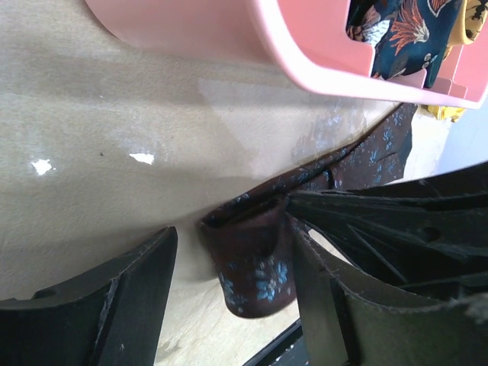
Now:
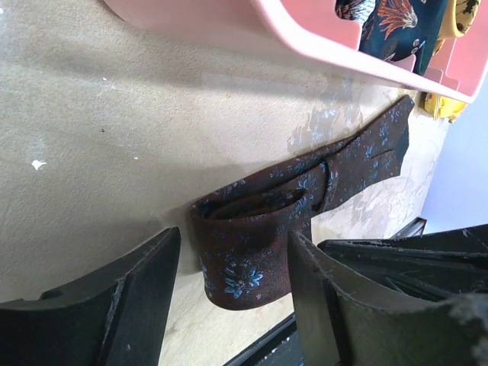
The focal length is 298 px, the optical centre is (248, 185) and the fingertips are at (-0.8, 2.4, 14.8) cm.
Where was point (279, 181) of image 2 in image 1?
[283, 193]
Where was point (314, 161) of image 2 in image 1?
[318, 170]
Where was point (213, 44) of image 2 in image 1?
[214, 60]
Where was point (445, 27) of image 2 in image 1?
[455, 36]
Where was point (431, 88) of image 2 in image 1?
[439, 100]
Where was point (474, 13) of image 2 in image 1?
[483, 18]
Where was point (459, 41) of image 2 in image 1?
[466, 47]
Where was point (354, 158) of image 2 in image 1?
[358, 164]
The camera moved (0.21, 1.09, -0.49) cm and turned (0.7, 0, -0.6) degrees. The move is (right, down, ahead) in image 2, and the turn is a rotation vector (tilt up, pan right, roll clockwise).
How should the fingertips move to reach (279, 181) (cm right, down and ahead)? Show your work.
Same point in image 1: (283, 193)
Lens distortion: small
Corrected for the turn = (283, 193) rotated by (-0.7, 0, 0.6) degrees = (283, 197)
Disparity in y = 197 - 181 = 16 px
Pixels from centre = 197 - 185 = 12 px
Depth = (focal length * move down - pixels from centre * move ahead) / disparity = (298 * 1.09 - 12 * (-0.49)) / 16 = (324.82 - (-5.88)) / 16 = 330.7 / 16 = 20.7 cm
Right of the camera = (x - centre x) * depth / focal length = (279 - 248) * 20.7 / 298 = 2.2 cm
Down from the camera = (y - centre y) * depth / focal length = (181 - 185) * 20.7 / 298 = -0.3 cm
From the fingertips = (right, down, depth) - fingertips = (2.2, -0.3, 20.7) - (-0.8, 2.4, 14.8) = (3.0, -2.7, 5.9) cm
Would closing now pinch that exact spot? no
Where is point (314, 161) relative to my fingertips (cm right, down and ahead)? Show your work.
Same point in image 1: (318, 170)
Lens distortion: small
Corrected for the turn = (318, 170) rotated by (-0.7, 0, 0.6) degrees = (318, 174)
Disparity in y = 174 - 161 = 13 px
Pixels from centre = 174 - 185 = -11 px
Depth = (focal length * move down - pixels from centre * move ahead) / disparity = (298 * 1.09 - (-11) * (-0.49)) / 13 = (324.82 - 5.39) / 13 = 319.43 / 13 = 24.6 cm
Right of the camera = (x - centre x) * depth / focal length = (314 - 248) * 24.6 / 298 = 5.4 cm
Down from the camera = (y - centre y) * depth / focal length = (161 - 185) * 24.6 / 298 = -2.0 cm
From the fingertips = (right, down, depth) - fingertips = (5.4, -2.0, 24.6) - (-0.8, 2.4, 14.8) = (6.2, -4.4, 9.8) cm
Would closing now pinch that exact spot? no
